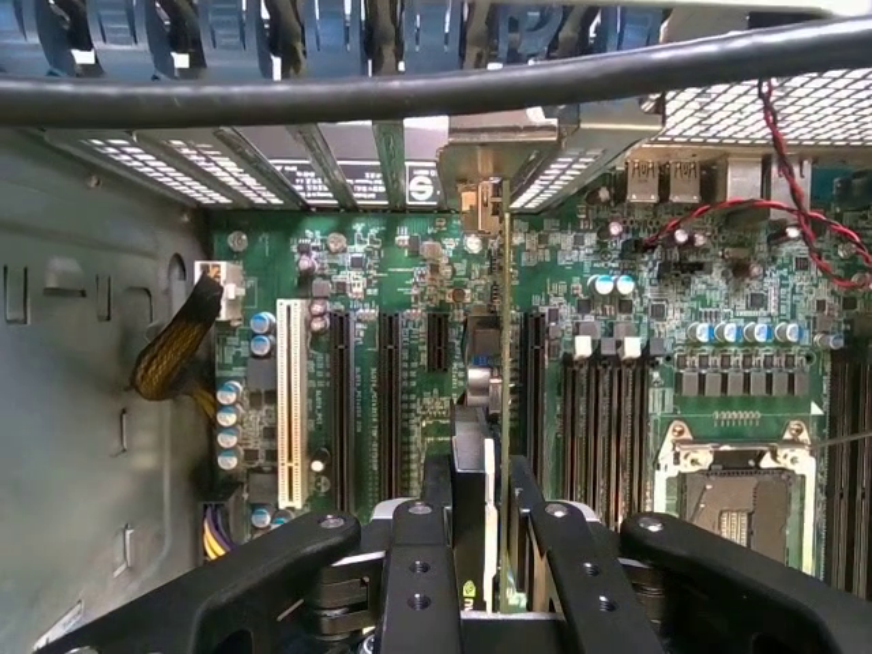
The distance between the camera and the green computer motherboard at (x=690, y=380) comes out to 23.2 centimetres.
